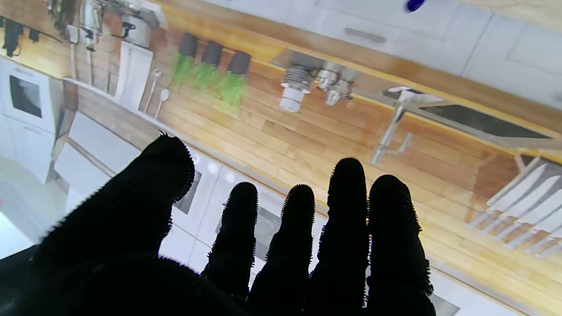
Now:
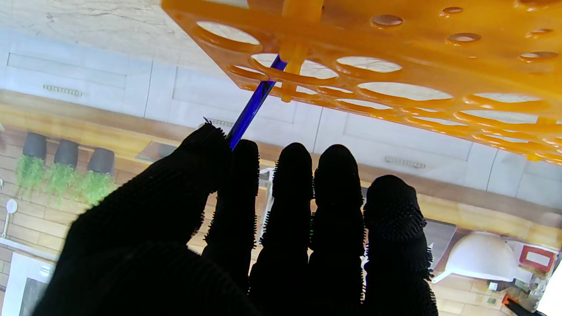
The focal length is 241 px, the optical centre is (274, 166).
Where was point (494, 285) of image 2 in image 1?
out of view
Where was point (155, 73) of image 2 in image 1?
out of view
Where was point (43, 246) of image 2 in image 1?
[182, 130]
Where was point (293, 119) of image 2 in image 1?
[446, 35]
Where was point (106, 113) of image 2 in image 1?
[250, 18]
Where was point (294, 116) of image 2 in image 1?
[448, 32]
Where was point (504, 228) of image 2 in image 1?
out of view
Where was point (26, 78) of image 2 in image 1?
out of view
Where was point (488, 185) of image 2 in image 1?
out of view
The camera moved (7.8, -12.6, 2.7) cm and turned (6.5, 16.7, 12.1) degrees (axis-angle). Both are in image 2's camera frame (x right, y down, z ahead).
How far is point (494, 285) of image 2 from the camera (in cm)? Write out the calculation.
Match in image 1: out of view, so can't triangulate
Depth by eye ~ 45.1 cm
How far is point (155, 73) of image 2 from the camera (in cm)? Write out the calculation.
Match in image 1: out of view, so can't triangulate
Depth by eye ~ 47.6 cm
